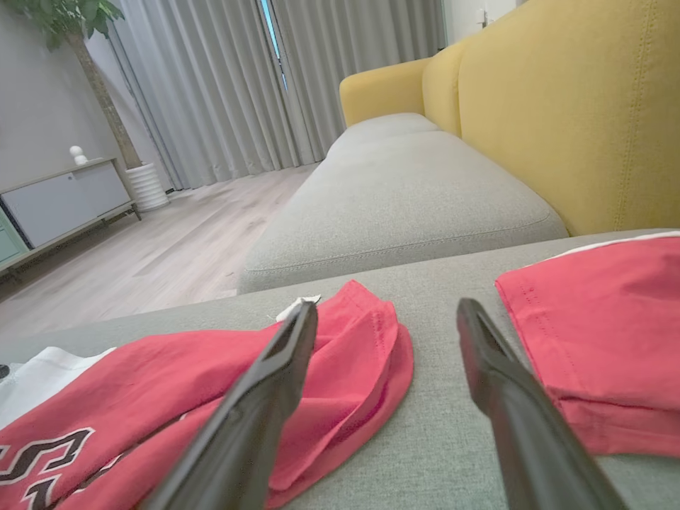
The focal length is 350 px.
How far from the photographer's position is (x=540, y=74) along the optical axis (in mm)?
601

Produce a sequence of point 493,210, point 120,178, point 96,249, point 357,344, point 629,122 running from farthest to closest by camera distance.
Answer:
point 120,178, point 96,249, point 493,210, point 629,122, point 357,344

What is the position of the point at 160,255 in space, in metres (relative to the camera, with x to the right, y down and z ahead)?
(-0.939, 0.007, 1.958)

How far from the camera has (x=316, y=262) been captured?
0.565 metres

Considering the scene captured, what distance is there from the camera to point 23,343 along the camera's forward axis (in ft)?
1.456

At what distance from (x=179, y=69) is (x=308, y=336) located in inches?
157.14

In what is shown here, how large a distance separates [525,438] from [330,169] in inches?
40.15

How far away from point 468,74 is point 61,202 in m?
2.392

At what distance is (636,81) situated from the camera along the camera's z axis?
0.385 metres

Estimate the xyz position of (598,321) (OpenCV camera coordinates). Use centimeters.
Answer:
(15.4, 4.0, 18.9)

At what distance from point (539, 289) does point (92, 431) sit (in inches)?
12.03

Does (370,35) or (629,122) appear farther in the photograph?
(370,35)

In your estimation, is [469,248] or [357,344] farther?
[469,248]

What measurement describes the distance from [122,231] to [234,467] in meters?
3.058

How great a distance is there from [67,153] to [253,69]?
1628 millimetres

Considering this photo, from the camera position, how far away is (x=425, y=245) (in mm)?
527

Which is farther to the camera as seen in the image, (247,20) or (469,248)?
(247,20)

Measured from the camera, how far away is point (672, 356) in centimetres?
15.6

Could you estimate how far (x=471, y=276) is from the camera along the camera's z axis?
1.088 ft

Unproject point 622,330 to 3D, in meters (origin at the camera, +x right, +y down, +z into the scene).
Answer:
(0.161, 0.042, 0.177)

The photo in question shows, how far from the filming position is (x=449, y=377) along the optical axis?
0.222m

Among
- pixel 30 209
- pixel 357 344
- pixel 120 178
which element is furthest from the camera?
pixel 120 178

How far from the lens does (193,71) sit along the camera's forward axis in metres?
3.426
